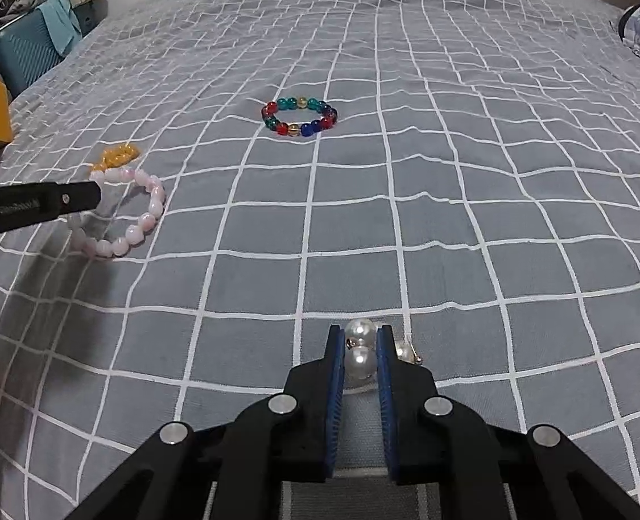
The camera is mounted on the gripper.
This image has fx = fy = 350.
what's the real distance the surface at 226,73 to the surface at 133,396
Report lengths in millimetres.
391mm.
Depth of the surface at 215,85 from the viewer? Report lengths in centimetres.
36.0cm.
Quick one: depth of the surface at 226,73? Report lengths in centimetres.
39.1cm.
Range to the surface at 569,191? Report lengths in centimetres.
19.3cm.
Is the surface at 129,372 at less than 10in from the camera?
Yes.
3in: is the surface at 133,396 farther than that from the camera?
Yes.
